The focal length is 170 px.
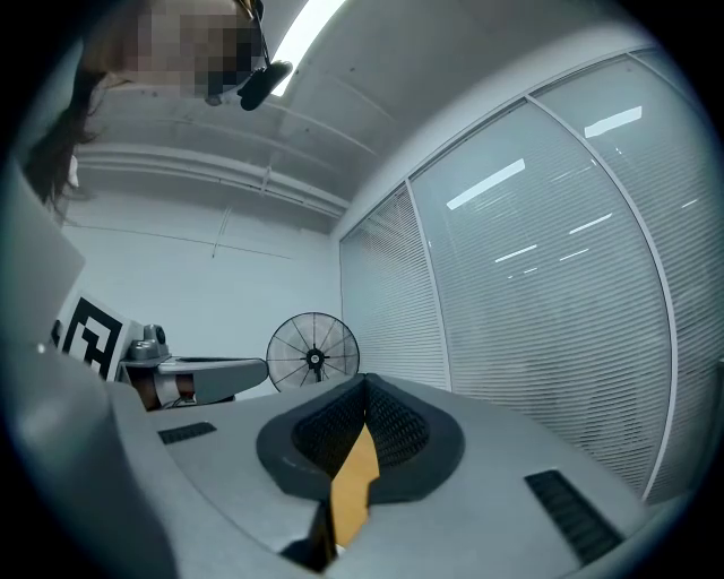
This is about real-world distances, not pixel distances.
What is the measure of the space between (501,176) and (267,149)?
257.9cm

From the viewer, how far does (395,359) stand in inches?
43.89

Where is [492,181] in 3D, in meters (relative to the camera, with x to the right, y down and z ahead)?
(0.683, -0.591, 0.708)

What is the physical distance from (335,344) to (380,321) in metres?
0.435

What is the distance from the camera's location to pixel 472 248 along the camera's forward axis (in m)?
0.801

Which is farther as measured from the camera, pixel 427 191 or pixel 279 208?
pixel 279 208

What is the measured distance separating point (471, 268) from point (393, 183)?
3.391 feet

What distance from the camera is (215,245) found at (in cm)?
136.8

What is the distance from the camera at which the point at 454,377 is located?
785 millimetres

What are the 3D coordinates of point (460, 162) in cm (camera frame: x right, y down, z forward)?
(60.3, -82.1, 86.0)

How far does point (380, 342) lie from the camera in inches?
49.22

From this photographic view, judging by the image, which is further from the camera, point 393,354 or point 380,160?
point 380,160

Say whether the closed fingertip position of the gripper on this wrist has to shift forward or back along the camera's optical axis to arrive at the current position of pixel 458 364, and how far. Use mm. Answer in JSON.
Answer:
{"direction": "forward", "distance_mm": 676}

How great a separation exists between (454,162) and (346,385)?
1345mm

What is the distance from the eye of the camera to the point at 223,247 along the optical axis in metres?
1.411

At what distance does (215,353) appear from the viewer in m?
1.127

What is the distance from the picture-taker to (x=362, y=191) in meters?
1.721

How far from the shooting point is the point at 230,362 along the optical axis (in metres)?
0.126

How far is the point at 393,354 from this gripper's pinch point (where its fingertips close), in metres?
1.121

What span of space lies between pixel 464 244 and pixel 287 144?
2.263 m

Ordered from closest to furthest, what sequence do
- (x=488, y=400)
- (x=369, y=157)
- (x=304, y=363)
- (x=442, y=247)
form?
(x=488, y=400) < (x=442, y=247) < (x=304, y=363) < (x=369, y=157)

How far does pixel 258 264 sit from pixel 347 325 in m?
1.114

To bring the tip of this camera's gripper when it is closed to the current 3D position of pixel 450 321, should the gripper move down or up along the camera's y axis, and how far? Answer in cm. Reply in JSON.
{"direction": "down", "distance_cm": 11.6}

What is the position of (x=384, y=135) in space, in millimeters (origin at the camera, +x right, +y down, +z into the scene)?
(195, -1747, 1525)

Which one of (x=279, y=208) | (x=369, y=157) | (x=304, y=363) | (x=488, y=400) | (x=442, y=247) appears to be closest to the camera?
(x=488, y=400)

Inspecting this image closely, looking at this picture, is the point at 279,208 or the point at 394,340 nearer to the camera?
the point at 394,340

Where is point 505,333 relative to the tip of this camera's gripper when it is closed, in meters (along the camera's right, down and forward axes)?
(0.628, 0.139, 0.527)
